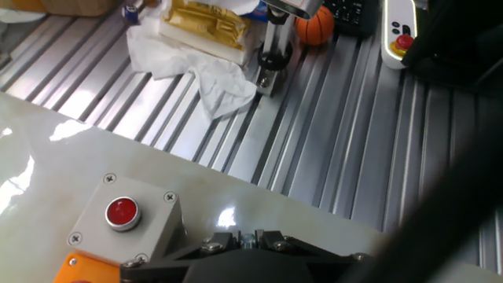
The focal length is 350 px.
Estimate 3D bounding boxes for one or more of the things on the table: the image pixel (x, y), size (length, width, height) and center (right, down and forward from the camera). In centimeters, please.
white tissue: [224, 88]; [21.8, 8.3, 1.6]; [-9.7, -10.9, 51.7] cm

